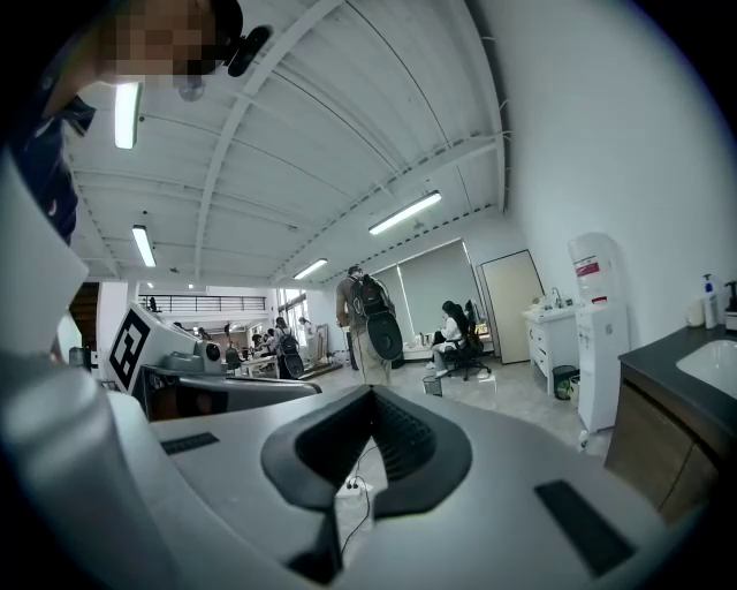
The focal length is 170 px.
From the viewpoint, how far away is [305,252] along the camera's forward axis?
11.443 ft

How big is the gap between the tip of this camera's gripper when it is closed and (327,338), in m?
6.047

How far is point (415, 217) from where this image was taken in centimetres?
323.2

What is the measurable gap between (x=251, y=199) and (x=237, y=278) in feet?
9.157

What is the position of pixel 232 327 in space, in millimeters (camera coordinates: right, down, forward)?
(-4932, 1101, 5131)

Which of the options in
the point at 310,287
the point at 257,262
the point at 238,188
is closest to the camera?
the point at 238,188

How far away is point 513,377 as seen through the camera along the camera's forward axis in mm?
1881

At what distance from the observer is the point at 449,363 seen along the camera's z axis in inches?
118.61

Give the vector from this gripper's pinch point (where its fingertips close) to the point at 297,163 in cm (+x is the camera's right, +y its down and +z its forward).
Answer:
(-82.6, -158.8, 148.9)

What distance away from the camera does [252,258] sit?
131.23 inches

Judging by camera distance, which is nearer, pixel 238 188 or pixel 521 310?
pixel 238 188

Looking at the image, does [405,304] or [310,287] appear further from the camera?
[310,287]

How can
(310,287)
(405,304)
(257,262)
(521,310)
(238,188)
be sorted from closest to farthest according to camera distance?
(238,188), (521,310), (257,262), (405,304), (310,287)

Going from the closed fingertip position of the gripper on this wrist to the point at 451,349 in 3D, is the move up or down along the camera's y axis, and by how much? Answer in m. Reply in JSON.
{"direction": "down", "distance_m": 0.836}

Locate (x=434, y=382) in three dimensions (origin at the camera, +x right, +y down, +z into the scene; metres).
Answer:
(0.836, 1.108, 2.038)

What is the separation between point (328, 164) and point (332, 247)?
2098mm

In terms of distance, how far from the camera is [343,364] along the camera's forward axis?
5.303m

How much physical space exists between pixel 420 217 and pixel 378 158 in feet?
5.731

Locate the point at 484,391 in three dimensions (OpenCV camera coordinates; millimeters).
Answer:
(1470, 1219, 1827)

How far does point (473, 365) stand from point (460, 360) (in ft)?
0.880

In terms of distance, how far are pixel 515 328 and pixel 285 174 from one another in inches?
163.32

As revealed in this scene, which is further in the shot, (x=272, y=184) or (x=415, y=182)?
(x=415, y=182)

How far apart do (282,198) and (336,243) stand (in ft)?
5.447

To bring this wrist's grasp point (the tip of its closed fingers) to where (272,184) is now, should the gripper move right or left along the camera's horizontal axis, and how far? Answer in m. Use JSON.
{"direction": "left", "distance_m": 1.228}

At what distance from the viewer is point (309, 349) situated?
18.340ft

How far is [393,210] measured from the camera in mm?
2889

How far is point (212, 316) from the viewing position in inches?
175.78
